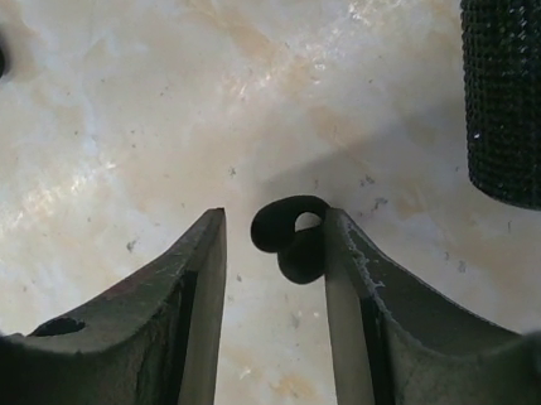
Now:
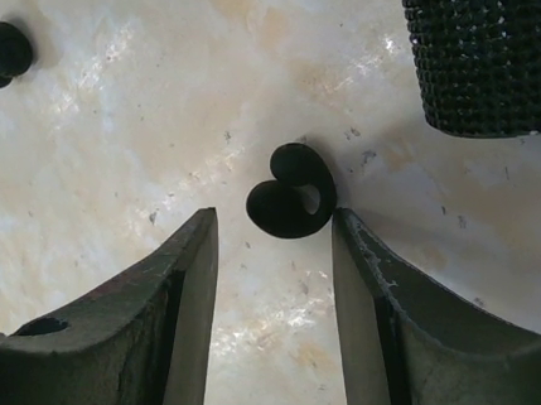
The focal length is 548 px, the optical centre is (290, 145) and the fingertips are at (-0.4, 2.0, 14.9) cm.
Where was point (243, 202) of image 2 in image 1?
[243, 232]
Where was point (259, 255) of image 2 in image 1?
[249, 288]
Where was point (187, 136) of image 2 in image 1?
[185, 168]
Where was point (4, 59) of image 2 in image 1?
out of view
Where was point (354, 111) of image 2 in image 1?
[372, 161]
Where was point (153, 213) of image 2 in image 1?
[132, 242]
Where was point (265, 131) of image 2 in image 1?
[275, 171]
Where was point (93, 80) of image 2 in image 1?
[79, 100]
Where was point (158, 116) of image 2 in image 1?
[153, 145]
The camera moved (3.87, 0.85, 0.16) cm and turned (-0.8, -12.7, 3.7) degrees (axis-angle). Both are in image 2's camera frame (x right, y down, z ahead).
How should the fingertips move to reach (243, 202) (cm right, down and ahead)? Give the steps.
Same point in image 1: (243, 232)
Lens distortion: small
Without the rotation = (243, 232) rotated by (0.8, 12.7, -3.7) degrees = (370, 224)
Disparity in x = 370 - 243 = 127 px
Pixels from centre = 370 - 290 = 80 px
Depth = (focal length · move right - pixels from centre · move ahead) / disparity = (548 · 3.87 - 80 · 0.16) / 127 = (2120.76 - 12.8) / 127 = 2107.96 / 127 = 16.6 cm
Right of the camera = (x - centre x) · depth / focal length = (243 - 290) · 16.6 / 548 = -1.4 cm
Down from the camera = (y - centre y) · depth / focal length = (202 - 145) · 16.6 / 548 = 1.7 cm
Offset = (right, down, depth) - fingertips = (-1.4, 1.7, 16.6) - (-0.4, 2.0, 14.9) = (-1.0, -0.3, 1.7) cm
Between the fingers? maybe
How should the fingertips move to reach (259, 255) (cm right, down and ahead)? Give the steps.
Same point in image 1: (249, 288)
Lens distortion: small
Without the rotation = (249, 288) rotated by (0.8, 12.7, -3.7) degrees = (380, 280)
Disparity in x = 380 - 259 = 121 px
Pixels from centre = 380 - 290 = 90 px
Depth = (focal length · move right - pixels from centre · move ahead) / disparity = (548 · 3.87 - 90 · 0.16) / 121 = (2120.76 - 14.4) / 121 = 2106.36 / 121 = 17.4 cm
Right of the camera = (x - centre x) · depth / focal length = (259 - 290) · 17.4 / 548 = -1.0 cm
Down from the camera = (y - centre y) · depth / focal length = (255 - 145) · 17.4 / 548 = 3.5 cm
Offset = (right, down, depth) - fingertips = (-1.0, 3.5, 17.4) - (-0.4, 2.0, 14.9) = (-0.6, 1.5, 2.5) cm
Between the fingers? no
